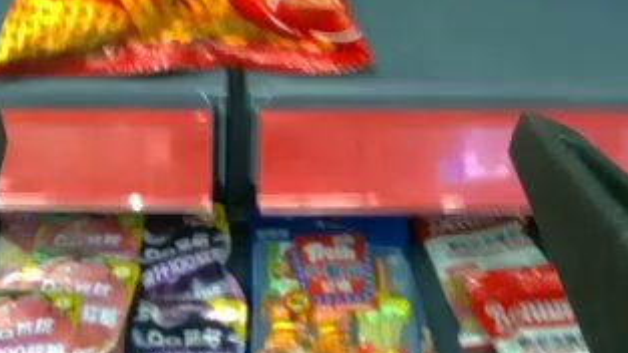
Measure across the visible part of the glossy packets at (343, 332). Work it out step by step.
Physical span ≈ 13.6 cm
Edges: (253, 332), (424, 332)
Span in pixels = 424 - 253 = 171 px
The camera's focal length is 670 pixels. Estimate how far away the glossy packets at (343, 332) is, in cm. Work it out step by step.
Distance from the camera = focal length · physical span / span in pixels = 670 · 13.6 / 171 = 53.3 cm
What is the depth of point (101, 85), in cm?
23.3
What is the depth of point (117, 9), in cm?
21.4
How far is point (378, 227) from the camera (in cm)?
59.1
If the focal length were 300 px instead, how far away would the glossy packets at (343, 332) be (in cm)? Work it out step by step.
Distance from the camera = focal length · physical span / span in pixels = 300 · 13.6 / 171 = 23.9 cm
